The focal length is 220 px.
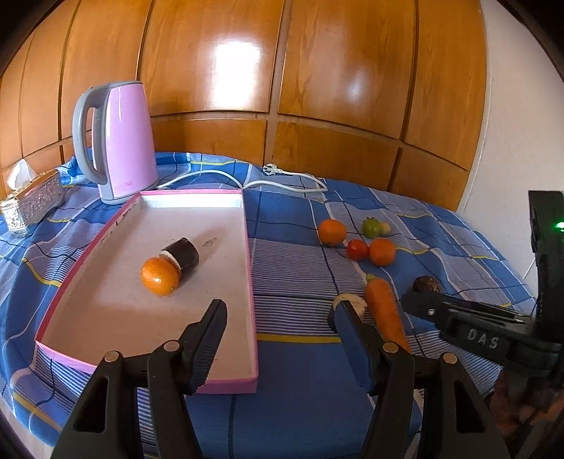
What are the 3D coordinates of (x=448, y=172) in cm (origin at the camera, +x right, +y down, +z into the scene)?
(60.5, -26.3, 57.0)

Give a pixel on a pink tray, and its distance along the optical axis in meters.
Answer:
[249, 290], 0.170 meters

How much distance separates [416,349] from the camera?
0.164m

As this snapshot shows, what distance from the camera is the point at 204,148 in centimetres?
51.0

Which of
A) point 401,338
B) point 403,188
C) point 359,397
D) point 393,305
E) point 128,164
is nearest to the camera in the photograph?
point 359,397

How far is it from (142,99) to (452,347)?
2.000 feet

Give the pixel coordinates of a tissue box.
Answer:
[30,200]

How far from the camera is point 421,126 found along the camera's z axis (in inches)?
19.09

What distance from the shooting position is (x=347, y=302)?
0.349ft

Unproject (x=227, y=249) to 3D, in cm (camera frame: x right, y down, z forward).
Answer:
(-6.3, 0.4, 25.7)

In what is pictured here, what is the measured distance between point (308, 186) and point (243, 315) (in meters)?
0.362

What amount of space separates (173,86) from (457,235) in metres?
0.834

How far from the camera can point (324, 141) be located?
523 mm

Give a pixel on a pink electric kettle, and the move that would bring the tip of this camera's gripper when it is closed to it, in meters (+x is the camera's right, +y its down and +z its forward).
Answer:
[115, 143], offset (-0.297, -0.219, 0.142)

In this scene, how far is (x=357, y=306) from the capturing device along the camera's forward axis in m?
0.179

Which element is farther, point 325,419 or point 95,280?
point 95,280

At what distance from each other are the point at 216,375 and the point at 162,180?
44.9 centimetres

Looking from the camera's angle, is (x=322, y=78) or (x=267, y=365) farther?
(x=322, y=78)

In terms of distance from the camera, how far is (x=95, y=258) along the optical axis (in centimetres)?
18.0

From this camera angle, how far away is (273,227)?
1.069 ft
